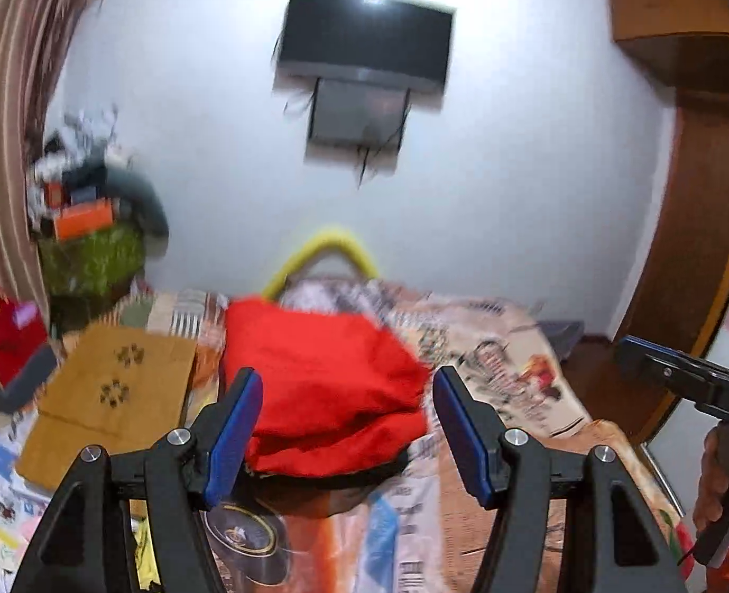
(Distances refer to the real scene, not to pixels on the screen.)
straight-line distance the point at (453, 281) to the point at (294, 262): 2.7 feet
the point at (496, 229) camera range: 5.1 feet
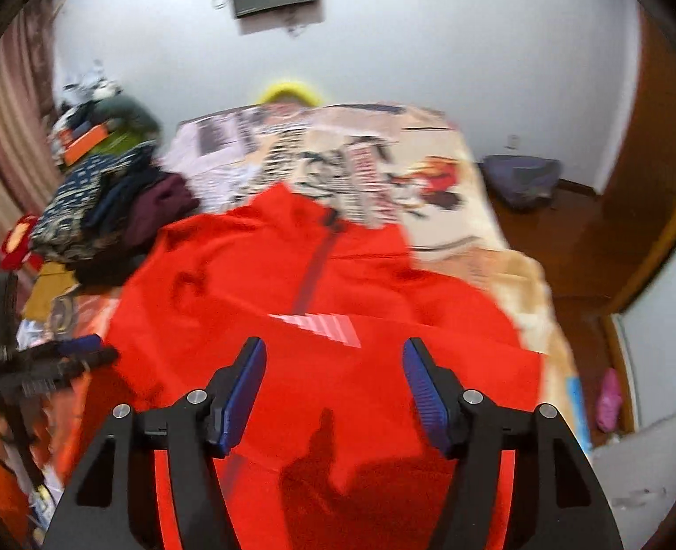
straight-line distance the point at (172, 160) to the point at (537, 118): 5.6 feet
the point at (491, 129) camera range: 3.8 feet
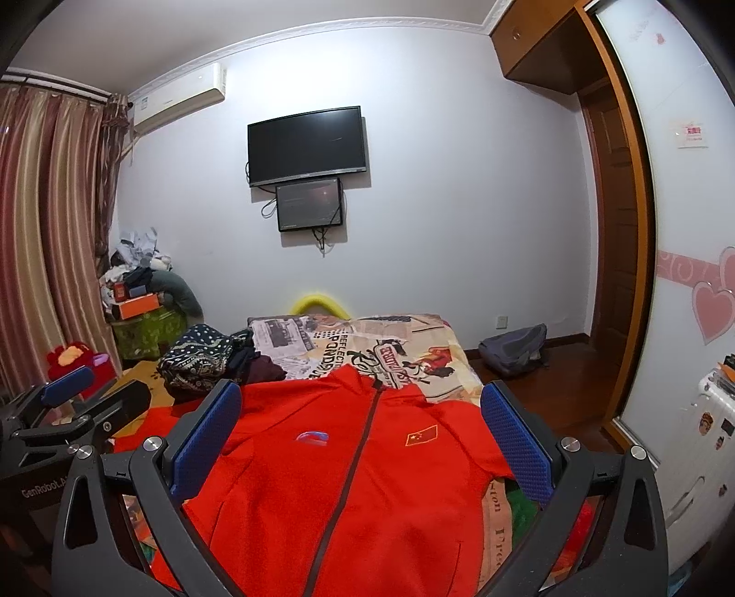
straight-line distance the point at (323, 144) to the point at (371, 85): 1.8 feet
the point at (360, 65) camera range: 4.4 feet
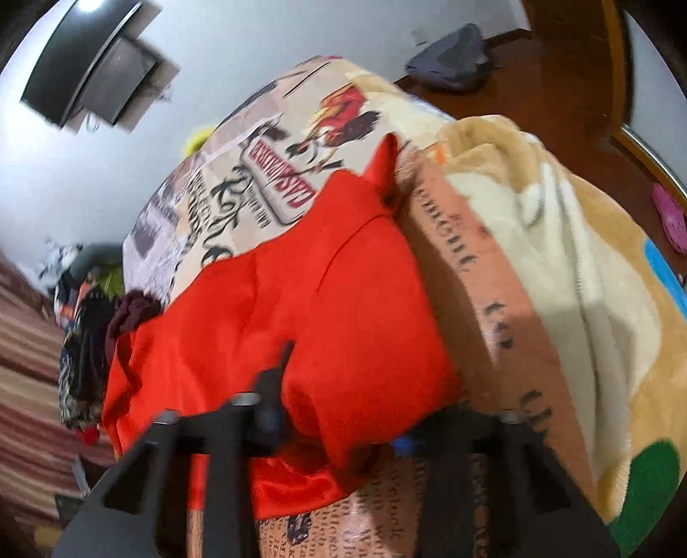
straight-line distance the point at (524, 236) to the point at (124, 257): 2.6 feet
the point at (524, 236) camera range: 0.4 feet
